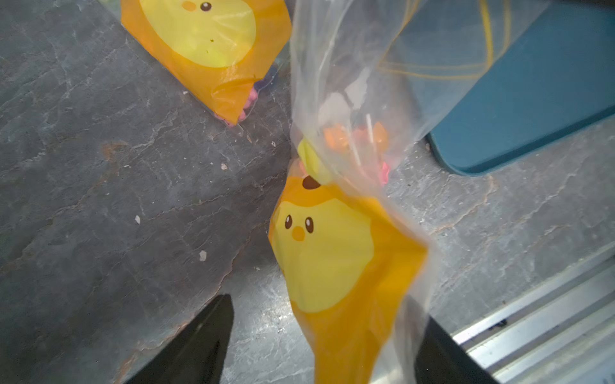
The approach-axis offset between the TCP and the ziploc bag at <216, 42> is 0.118 m.
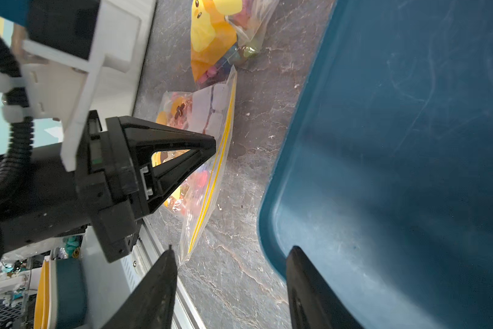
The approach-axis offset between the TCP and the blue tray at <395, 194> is 0.035 m.
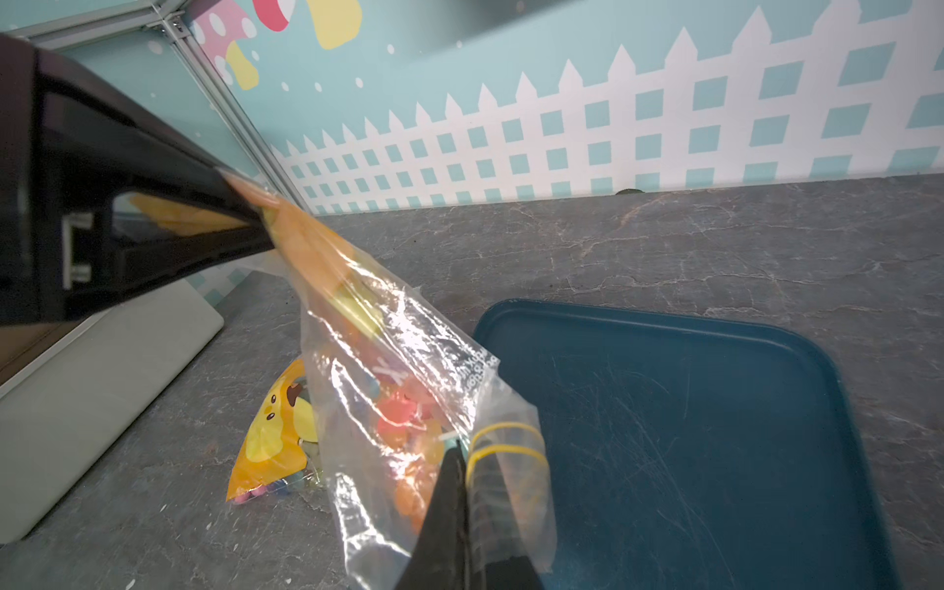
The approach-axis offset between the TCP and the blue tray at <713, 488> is 0.071 m.
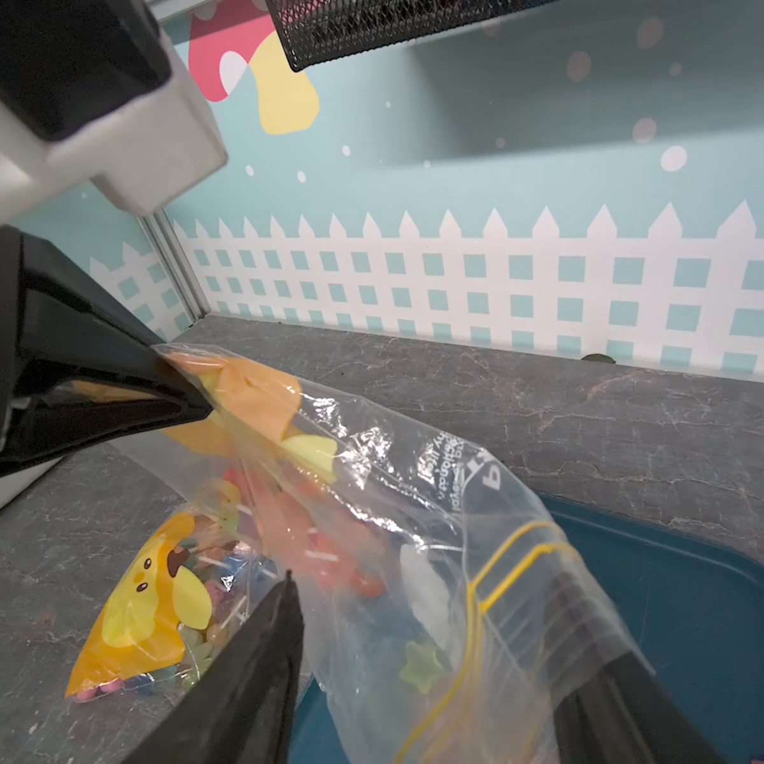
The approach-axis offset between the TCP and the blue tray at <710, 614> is 0.125 m.
